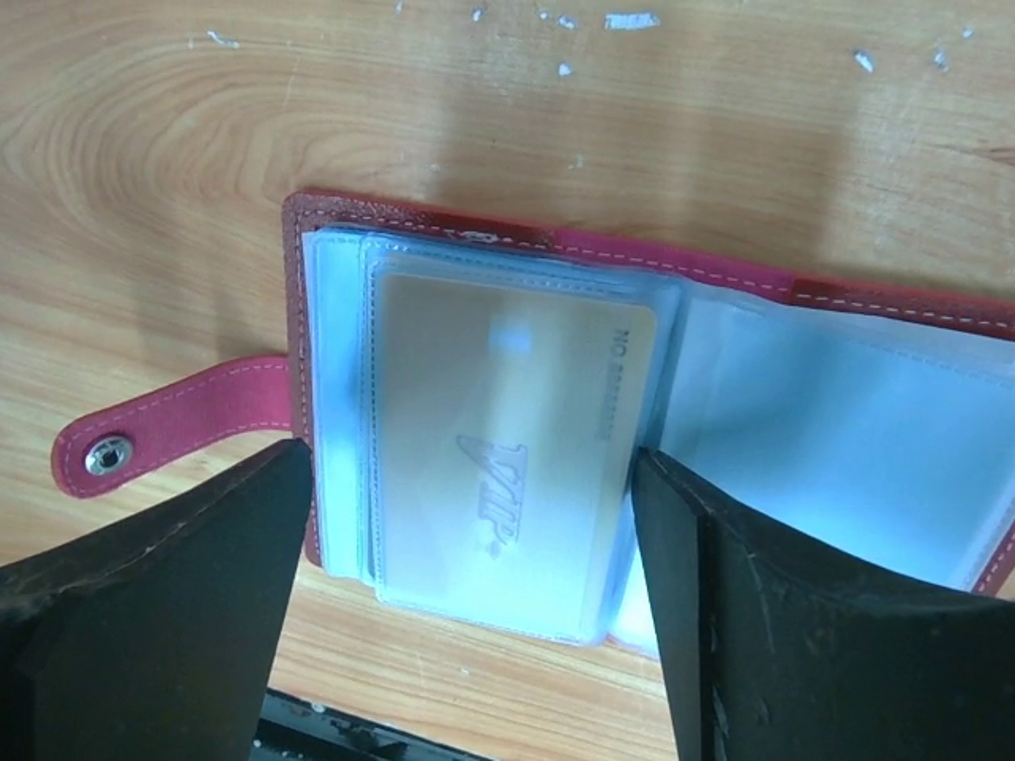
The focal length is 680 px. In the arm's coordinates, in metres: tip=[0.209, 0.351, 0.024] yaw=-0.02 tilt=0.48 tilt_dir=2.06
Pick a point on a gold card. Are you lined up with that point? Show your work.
Gold card: pixel (509, 365)
Going straight down, the gripper lands at: (468, 459)
Offset right in the image ≈ 0.009 m
Offset up in the image ≈ 0.024 m
Image right, in the arm's axes = (cos(yaw), sin(yaw)) = (cos(-0.02), sin(-0.02)) = (1.000, -0.020)
Image up, in the arm's axes = (-sin(yaw), cos(yaw)) = (0.020, 1.000)
Move = offset right × image right + offset up × image up = 0.009 × (1.000, -0.020) + 0.024 × (0.020, 1.000) = (0.009, 0.024) m
Goal = tip + move = (0.209, 0.351) + (0.009, 0.024) = (0.218, 0.375) m
Distance to move = √(0.009² + 0.024²) = 0.026 m
Lined up (within 0.02 m)? 0.026 ≥ 0.02, so no
